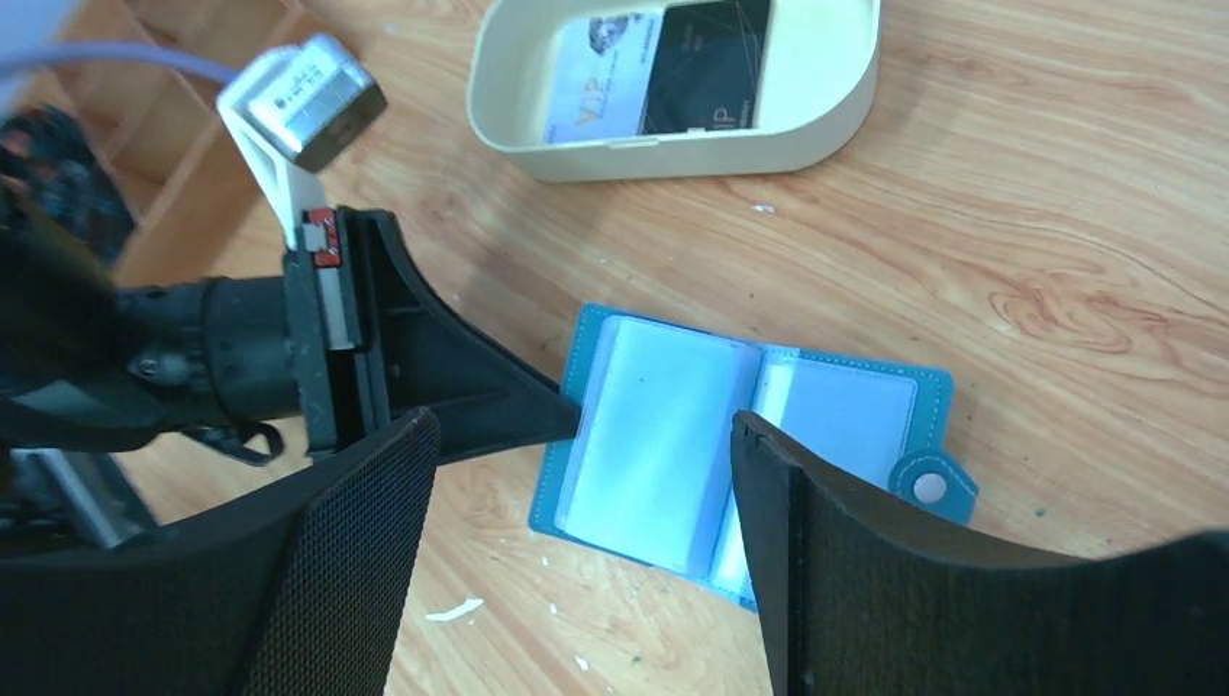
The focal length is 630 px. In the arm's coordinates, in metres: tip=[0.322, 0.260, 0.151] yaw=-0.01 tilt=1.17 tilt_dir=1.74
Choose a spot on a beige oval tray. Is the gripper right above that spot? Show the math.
Beige oval tray: at (681, 145)
Where the gripper would land: (699, 462)
Offset right in the picture: about 0.001 m
Offset up in the picture: about 0.131 m
Picture right, in the arm's axes = (cos(yaw), sin(yaw)) = (cos(-0.01), sin(-0.01)) = (1.000, -0.010)
Picture up, in the arm's axes = (-sin(yaw), cos(yaw)) = (0.010, 1.000)
Move = offset right * picture right + offset up * picture up = 0.001 * (1.000, -0.010) + 0.131 * (0.010, 1.000) = (0.002, 0.131) m
Goal = tip + move = (0.322, 0.260) + (0.002, 0.131) = (0.324, 0.391) m
Length of the move = sqrt(0.002^2 + 0.131^2) = 0.131 m
Lined up (within 0.02 m)? 0.131 >= 0.02, so no
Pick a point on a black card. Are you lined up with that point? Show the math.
Black card: at (710, 73)
Where the gripper would land: (699, 462)
Offset right in the picture: about 0.009 m
Offset up in the picture: about 0.185 m
Picture right, in the arm's axes = (cos(yaw), sin(yaw)) = (cos(-0.01), sin(-0.01)) = (1.000, -0.010)
Picture up, in the arm's axes = (-sin(yaw), cos(yaw)) = (0.010, 1.000)
Move = offset right * picture right + offset up * picture up = 0.009 * (1.000, -0.010) + 0.185 * (0.010, 1.000) = (0.011, 0.185) m
Goal = tip + move = (0.322, 0.260) + (0.011, 0.185) = (0.333, 0.445) m
Length of the move = sqrt(0.011^2 + 0.185^2) = 0.185 m
Lined up (within 0.02 m)? 0.185 >= 0.02, so no
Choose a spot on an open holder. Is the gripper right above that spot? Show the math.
Open holder: at (855, 406)
Where the gripper would land: (699, 462)
Offset right in the picture: about 0.059 m
Offset up in the picture: about 0.017 m
Picture right, in the arm's axes = (cos(yaw), sin(yaw)) = (cos(-0.01), sin(-0.01)) = (1.000, -0.010)
Picture up, in the arm's axes = (-sin(yaw), cos(yaw)) = (0.010, 1.000)
Move = offset right * picture right + offset up * picture up = 0.059 * (1.000, -0.010) + 0.017 * (0.010, 1.000) = (0.059, 0.016) m
Goal = tip + move = (0.322, 0.260) + (0.059, 0.016) = (0.381, 0.276) m
Length of the move = sqrt(0.059^2 + 0.016^2) = 0.061 m
Lined up (within 0.02 m)? 0.061 >= 0.02, so no
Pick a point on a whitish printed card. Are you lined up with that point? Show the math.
Whitish printed card: at (594, 87)
Where the gripper would land: (699, 462)
Offset right in the picture: about -0.052 m
Offset up in the picture: about 0.196 m
Picture right, in the arm's axes = (cos(yaw), sin(yaw)) = (cos(-0.01), sin(-0.01)) = (1.000, -0.010)
Picture up, in the arm's axes = (-sin(yaw), cos(yaw)) = (0.010, 1.000)
Move = offset right * picture right + offset up * picture up = -0.052 * (1.000, -0.010) + 0.196 * (0.010, 1.000) = (-0.050, 0.197) m
Goal = tip + move = (0.322, 0.260) + (-0.050, 0.197) = (0.272, 0.457) m
Length of the move = sqrt((-0.050)^2 + 0.197^2) = 0.203 m
Lined up (within 0.02 m)? 0.203 >= 0.02, so no
